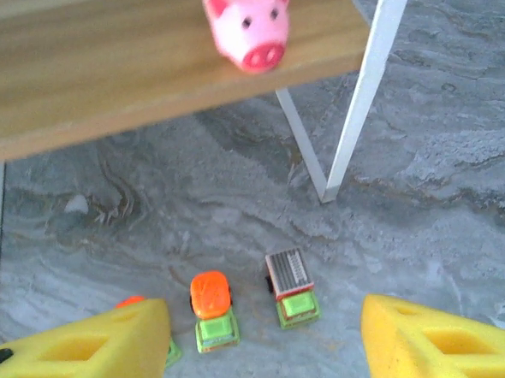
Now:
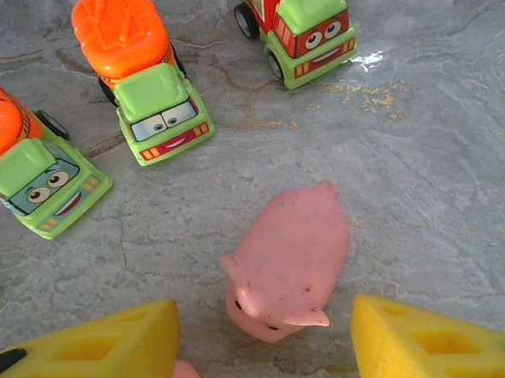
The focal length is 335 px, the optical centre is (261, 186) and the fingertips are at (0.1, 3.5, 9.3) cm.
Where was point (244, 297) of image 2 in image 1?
out of view
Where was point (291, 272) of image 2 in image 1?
out of view
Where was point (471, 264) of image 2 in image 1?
out of view
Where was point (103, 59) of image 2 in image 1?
[200, 310]
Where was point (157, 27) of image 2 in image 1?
[226, 296]
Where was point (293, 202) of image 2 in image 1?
out of view
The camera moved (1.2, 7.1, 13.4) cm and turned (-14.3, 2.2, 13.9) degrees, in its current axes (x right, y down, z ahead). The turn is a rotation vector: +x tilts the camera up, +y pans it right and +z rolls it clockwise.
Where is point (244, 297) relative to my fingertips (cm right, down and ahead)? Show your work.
Match in image 1: out of view, so can't triangulate
Depth by eye ≈ 8.9 cm
Right of the camera = (x - centre x) × depth / focal length = (244 - 261) × 8.9 / 335 = -0.5 cm
Down from the camera = (y - centre y) × depth / focal length = (297 - 186) × 8.9 / 335 = 2.9 cm
From the fingertips = (right, down, depth) - fingertips = (-0.5, 2.9, 8.9) - (0.1, 3.5, 9.3) = (-0.6, -0.6, -0.4) cm
Between the fingers? yes
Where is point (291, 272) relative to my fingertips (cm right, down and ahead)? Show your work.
Match in image 1: out of view, so can't triangulate
Depth by eye ≈ 8.9 cm
Right of the camera = (x - centre x) × depth / focal length = (291 - 261) × 8.9 / 335 = 0.8 cm
Down from the camera = (y - centre y) × depth / focal length = (272 - 186) × 8.9 / 335 = 2.3 cm
From the fingertips = (right, down, depth) - fingertips = (0.8, 2.3, 8.9) - (0.1, 3.5, 9.3) = (0.7, -1.2, -0.4) cm
Between the fingers? maybe
